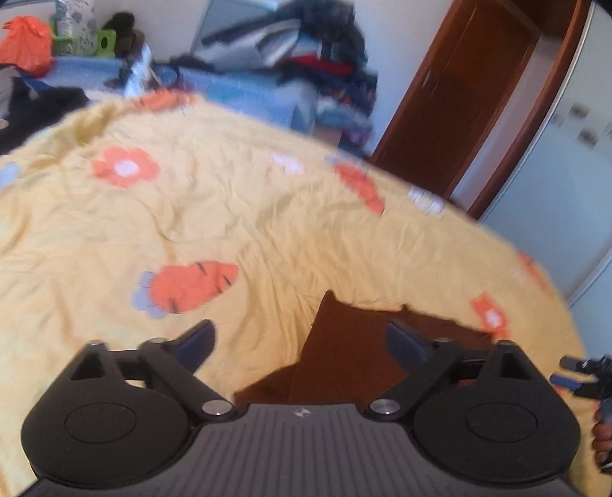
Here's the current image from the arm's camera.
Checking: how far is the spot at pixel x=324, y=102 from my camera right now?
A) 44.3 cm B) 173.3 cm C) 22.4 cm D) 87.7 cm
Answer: B
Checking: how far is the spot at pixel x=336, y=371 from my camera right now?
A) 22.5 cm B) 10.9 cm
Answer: A
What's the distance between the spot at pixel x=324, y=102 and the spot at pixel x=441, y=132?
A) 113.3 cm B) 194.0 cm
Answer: A
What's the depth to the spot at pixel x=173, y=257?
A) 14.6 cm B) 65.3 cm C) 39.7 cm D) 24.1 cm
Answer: D
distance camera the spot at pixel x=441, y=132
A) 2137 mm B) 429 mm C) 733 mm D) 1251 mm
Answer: A
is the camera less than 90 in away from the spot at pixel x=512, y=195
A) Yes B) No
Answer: A
